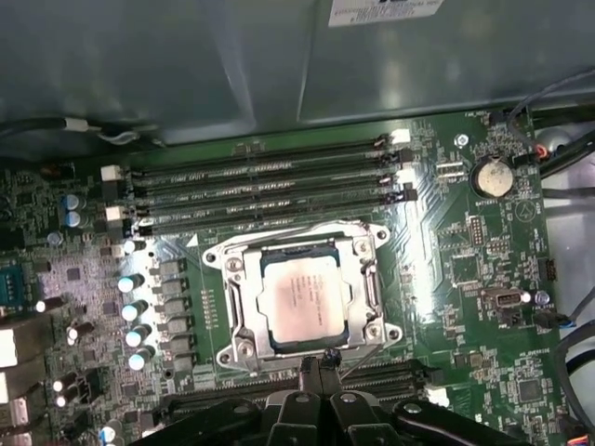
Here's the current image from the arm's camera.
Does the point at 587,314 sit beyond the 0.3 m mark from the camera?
no
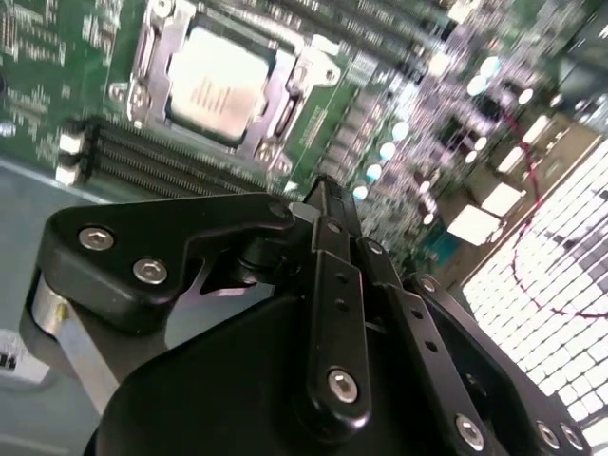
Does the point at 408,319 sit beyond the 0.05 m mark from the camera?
yes
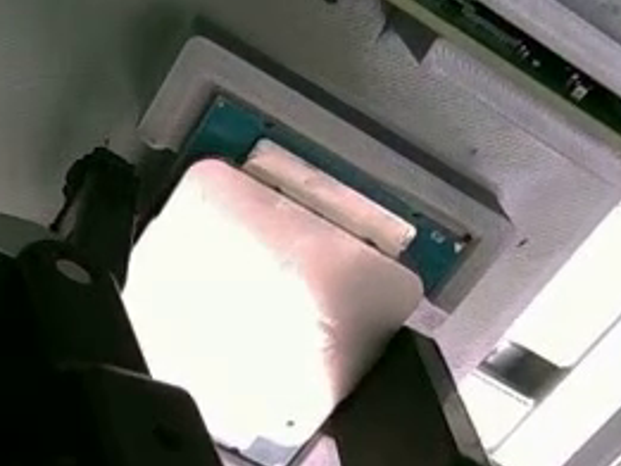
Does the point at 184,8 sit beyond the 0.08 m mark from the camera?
yes
